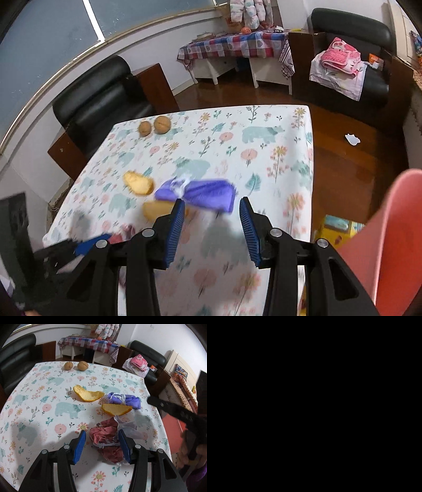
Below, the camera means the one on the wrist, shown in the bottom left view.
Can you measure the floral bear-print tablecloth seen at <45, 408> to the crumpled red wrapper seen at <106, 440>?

Roughly 14.4 centimetres in a straight line.

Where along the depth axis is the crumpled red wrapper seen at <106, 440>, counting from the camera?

Estimated at 11.0 centimetres.

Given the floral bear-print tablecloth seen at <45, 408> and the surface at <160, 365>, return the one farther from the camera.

Probably the surface at <160, 365>.

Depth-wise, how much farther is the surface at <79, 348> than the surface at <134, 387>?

by 101.8 centimetres

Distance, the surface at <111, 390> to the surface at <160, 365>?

That's roughly 157.2 centimetres.

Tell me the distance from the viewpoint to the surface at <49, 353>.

Looks like 54.0 centimetres.

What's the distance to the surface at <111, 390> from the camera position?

Around 22.6 centimetres.

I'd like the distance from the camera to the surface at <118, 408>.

About 17.2 centimetres.

